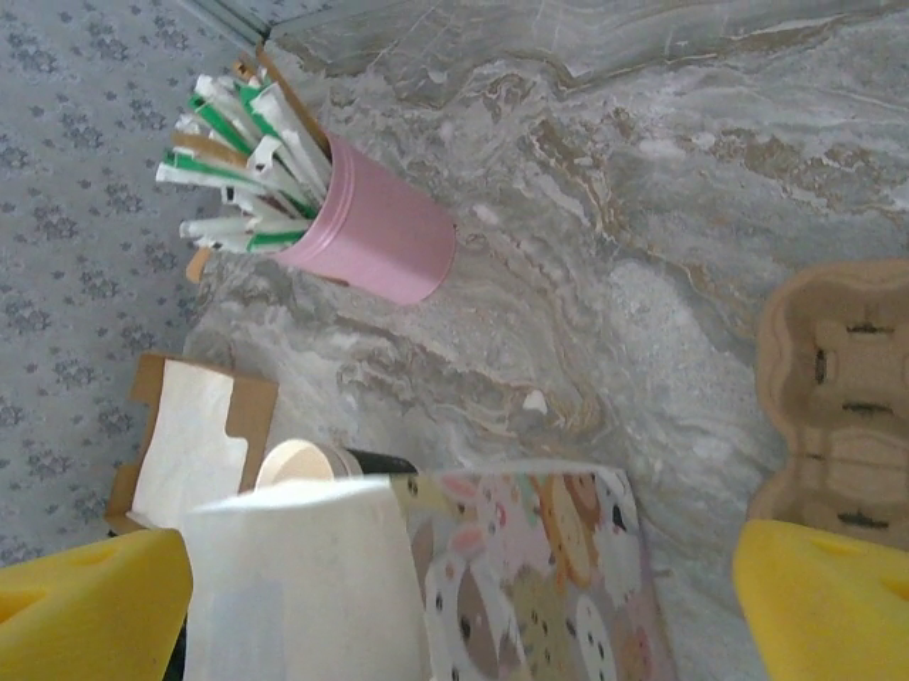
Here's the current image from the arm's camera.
Prompt: Is the pink cup at (379, 237) sitting left or right of the fingertips? Answer in a sentence.
Response: In this image, the pink cup at (379, 237) sits on the gripper's left.

Prompt: how far ahead along the gripper direction is the brown moulded carrier at (834, 327)
Answer in a sentence.
Response: The brown moulded carrier at (834, 327) lies ahead of the gripper tips, along the gripper axis, by 8.8 in.

Prompt: The pink cup at (379, 237) — how far ahead of the fingertips along the approach axis? Answer in a sentence.
Response: The along-axis distance from the fingertips to the pink cup at (379, 237) works out to 14.4 in.

Prompt: Lateral shift needed to align the end effector with the brown moulded carrier at (834, 327)? Answer in a sentence.
Response: To line the gripper up with the brown moulded carrier at (834, 327), it needs to move 8.7 in right.

